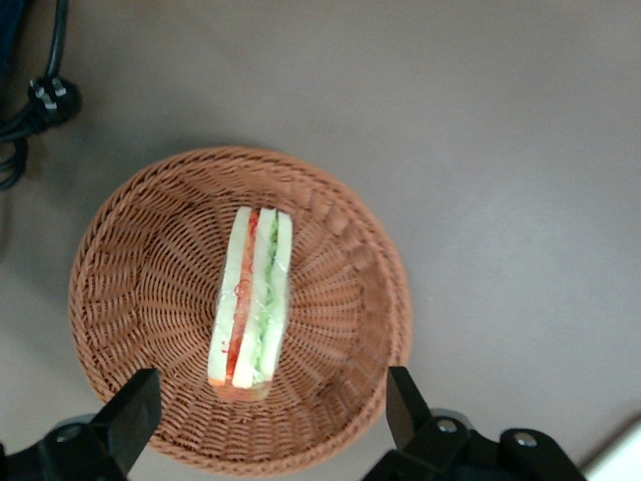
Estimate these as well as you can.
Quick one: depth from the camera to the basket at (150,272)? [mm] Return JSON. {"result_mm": 366}
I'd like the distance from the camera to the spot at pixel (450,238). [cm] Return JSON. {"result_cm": 36.0}
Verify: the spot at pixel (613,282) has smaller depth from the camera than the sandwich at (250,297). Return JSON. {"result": false}
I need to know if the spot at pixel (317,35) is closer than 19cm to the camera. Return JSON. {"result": false}
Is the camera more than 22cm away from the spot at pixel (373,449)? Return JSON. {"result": true}
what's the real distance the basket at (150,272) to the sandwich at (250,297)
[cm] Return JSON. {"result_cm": 13.8}
